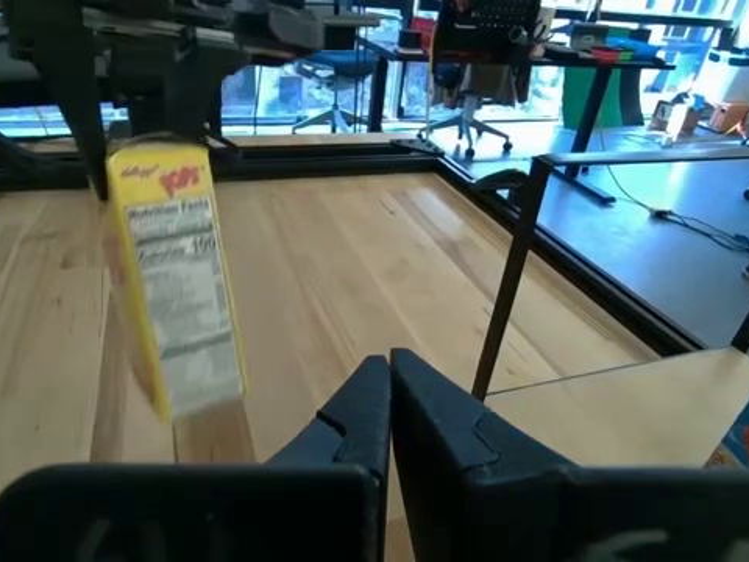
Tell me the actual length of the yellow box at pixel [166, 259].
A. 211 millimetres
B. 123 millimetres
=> B.
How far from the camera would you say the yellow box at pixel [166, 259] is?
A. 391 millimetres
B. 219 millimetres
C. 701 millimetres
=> B.
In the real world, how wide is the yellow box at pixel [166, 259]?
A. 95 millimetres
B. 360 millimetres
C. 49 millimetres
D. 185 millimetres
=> C.
